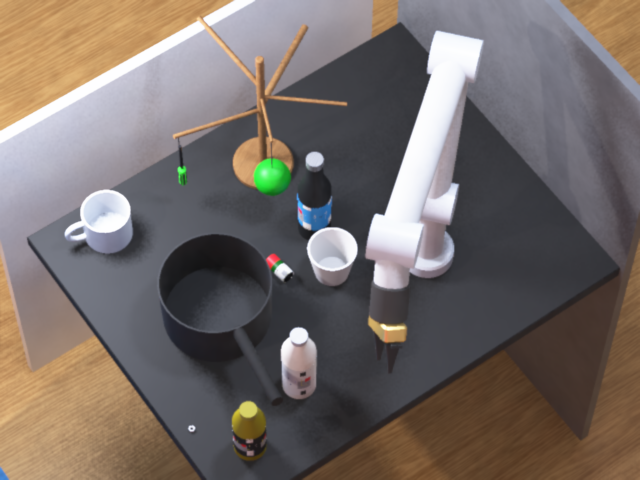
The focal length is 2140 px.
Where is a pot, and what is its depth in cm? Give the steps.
Location: (218, 301)
Edge pixels: (164, 326), (270, 316)
Apparent span = √((270 - 164)² + (326 - 316)²) = 106 px
Actual span ≈ 18.5 cm
Depth = focal length × actual span / apparent span = 2140 × 18.5 / 106 = 373.5 cm
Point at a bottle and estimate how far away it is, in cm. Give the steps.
Location: (299, 365)
Edge pixels: (282, 363), (315, 363)
Apparent span = 315 - 282 = 33 px
Actual span ≈ 5.6 cm
Depth = focal length × actual span / apparent span = 2140 × 5.6 / 33 = 363.2 cm
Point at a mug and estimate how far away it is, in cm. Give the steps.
Location: (104, 222)
Edge pixels: (93, 248), (113, 192)
Apparent span = √((113 - 93)² + (248 - 192)²) = 59 px
Actual span ≈ 10.8 cm
Depth = focal length × actual span / apparent span = 2140 × 10.8 / 59 = 391.7 cm
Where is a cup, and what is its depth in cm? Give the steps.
Location: (332, 255)
Edge pixels: (332, 228), (332, 285)
Apparent span = 285 - 228 = 57 px
Actual span ≈ 10.2 cm
Depth = focal length × actual span / apparent span = 2140 × 10.2 / 57 = 382.9 cm
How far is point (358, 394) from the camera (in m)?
3.739
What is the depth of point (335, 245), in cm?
384.9
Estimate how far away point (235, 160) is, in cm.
396.7
